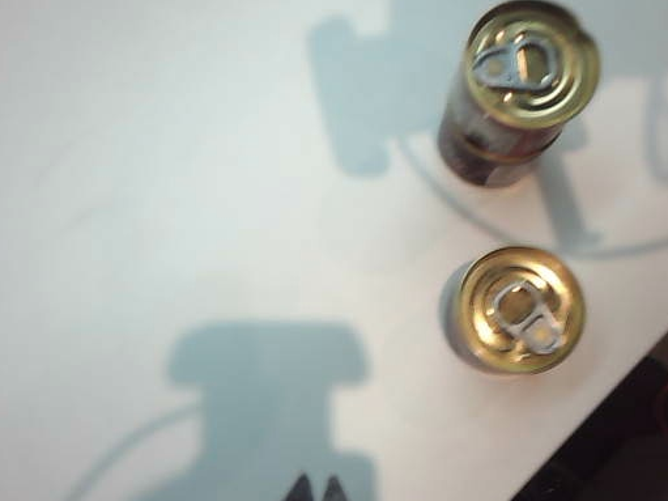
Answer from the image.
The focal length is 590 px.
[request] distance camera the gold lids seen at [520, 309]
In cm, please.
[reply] ~24.5 centimeters.
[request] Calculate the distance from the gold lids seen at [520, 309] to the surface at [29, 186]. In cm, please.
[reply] ~23.9 centimeters.
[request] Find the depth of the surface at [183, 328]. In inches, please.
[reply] ~11.1 inches.
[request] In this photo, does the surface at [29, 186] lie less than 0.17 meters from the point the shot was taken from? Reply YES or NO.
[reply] NO.
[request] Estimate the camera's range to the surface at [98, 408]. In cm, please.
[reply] ~27.4 centimeters.
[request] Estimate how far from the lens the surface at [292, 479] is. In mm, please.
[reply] ~264 millimeters.
